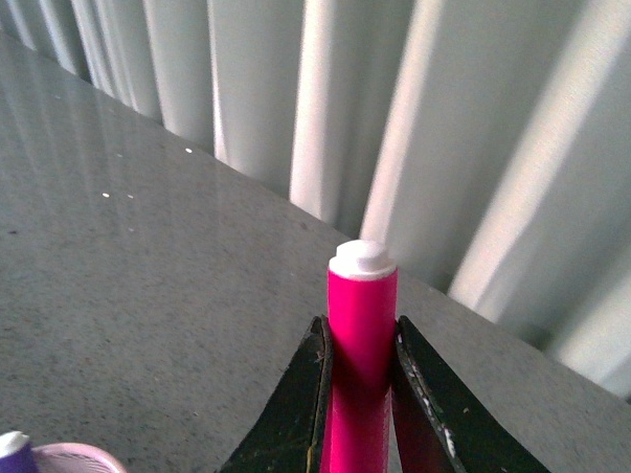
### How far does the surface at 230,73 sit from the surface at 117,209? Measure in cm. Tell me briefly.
Roughly 23cm.

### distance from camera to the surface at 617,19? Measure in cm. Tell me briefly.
Roughly 26cm.

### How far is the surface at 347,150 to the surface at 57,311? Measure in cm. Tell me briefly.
Approximately 36cm.

